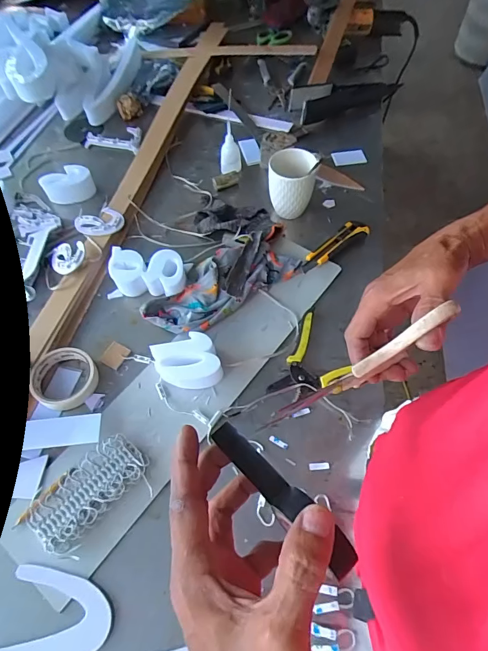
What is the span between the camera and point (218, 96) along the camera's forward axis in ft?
3.06

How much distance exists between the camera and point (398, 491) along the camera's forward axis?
0.962 feet

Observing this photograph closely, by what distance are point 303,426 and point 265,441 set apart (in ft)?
0.19

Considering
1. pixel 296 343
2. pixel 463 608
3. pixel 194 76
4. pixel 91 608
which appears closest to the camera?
pixel 463 608

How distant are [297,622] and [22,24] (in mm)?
1555

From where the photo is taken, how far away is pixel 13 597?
1.470ft

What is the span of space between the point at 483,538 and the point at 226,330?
43.9cm

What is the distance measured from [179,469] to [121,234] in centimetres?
57.9

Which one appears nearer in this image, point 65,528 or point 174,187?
point 65,528

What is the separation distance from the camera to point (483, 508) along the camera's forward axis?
0.23 meters

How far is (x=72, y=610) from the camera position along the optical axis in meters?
0.44

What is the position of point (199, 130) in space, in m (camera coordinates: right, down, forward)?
(-0.103, -0.449, 0.910)

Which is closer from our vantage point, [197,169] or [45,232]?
[45,232]

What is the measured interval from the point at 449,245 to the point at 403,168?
67.76 inches

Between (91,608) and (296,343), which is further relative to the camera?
(296,343)

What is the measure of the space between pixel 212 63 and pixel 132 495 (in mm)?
1004

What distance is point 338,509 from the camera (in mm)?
487

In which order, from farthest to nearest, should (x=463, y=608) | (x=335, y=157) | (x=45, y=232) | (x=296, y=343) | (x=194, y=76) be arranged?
(x=194, y=76), (x=335, y=157), (x=45, y=232), (x=296, y=343), (x=463, y=608)

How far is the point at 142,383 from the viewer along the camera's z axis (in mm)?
579

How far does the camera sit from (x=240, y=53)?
98.7 centimetres

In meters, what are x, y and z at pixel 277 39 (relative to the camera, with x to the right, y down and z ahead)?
(0.092, -0.790, 1.093)

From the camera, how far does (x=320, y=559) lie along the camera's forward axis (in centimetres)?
20.1

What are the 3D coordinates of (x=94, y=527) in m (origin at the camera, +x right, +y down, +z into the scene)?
(-0.179, 0.243, 0.475)
